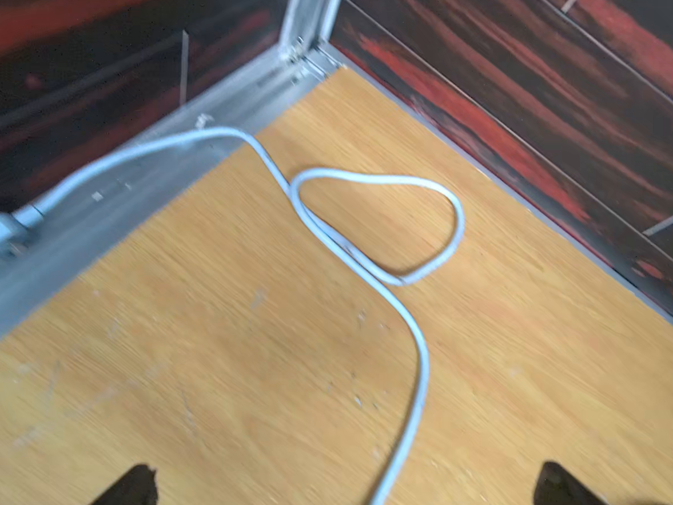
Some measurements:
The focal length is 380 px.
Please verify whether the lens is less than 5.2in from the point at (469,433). no
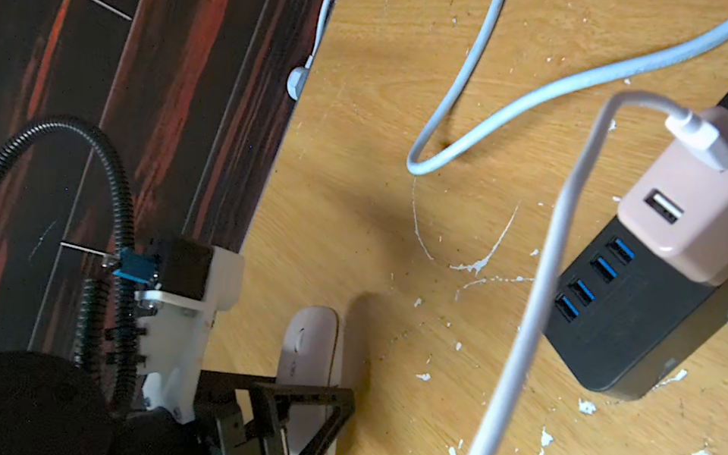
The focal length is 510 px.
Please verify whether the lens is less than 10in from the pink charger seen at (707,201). yes
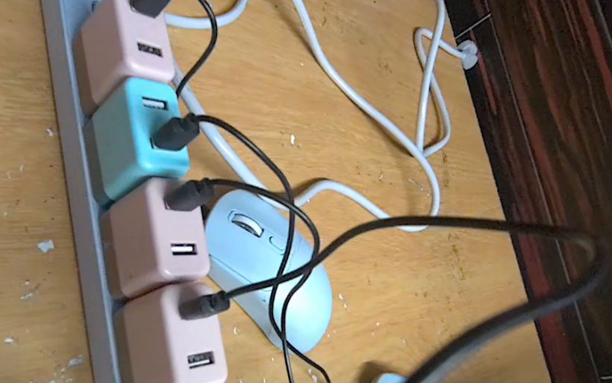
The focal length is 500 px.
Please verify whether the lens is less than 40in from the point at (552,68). yes
